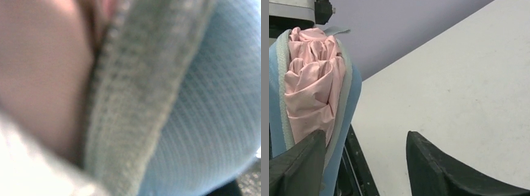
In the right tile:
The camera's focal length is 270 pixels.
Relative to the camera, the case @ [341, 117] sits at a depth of 15.5 cm.
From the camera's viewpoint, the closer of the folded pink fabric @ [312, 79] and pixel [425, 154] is pixel [425, 154].
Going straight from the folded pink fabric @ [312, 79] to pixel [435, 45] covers 67.0 cm.
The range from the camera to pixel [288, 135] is 14.5 cm.
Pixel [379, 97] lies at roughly 71.0 cm from the camera.
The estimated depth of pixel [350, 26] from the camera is 73.6 cm.
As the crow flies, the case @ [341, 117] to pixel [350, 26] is 62.7 cm.
